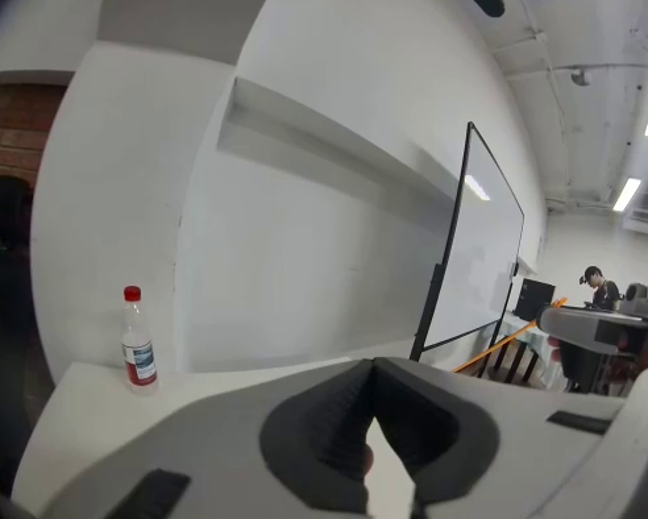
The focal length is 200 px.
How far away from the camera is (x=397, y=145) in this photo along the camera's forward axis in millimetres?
628

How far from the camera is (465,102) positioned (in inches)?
30.64

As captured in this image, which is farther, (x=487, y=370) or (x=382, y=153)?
(x=487, y=370)

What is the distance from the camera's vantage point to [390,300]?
940mm

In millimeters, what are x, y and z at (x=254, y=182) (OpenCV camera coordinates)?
(-214, -231, 581)

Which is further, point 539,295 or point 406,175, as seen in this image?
point 539,295

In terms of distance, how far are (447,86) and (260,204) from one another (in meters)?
1.086

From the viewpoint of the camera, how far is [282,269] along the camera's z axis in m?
0.671

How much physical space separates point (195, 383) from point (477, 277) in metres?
1.082

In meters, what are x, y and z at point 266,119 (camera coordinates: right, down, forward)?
(-0.182, -0.410, 0.520)

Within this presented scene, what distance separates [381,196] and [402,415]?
858 millimetres

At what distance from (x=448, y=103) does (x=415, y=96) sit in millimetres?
286

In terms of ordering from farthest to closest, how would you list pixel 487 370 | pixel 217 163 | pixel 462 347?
pixel 487 370 > pixel 462 347 > pixel 217 163

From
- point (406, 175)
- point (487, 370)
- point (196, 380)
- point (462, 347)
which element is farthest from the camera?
point (487, 370)

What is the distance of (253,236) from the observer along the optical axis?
0.608 metres

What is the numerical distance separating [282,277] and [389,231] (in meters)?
0.518

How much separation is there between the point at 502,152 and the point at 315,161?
4.916ft

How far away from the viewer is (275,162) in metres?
0.599

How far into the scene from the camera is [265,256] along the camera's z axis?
63.5 cm

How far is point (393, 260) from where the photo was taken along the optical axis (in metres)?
0.907

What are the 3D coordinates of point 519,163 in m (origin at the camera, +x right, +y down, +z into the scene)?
(1.803, -0.943, 1.215)

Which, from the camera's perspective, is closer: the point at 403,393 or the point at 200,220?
the point at 403,393

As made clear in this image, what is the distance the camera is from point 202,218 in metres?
0.524
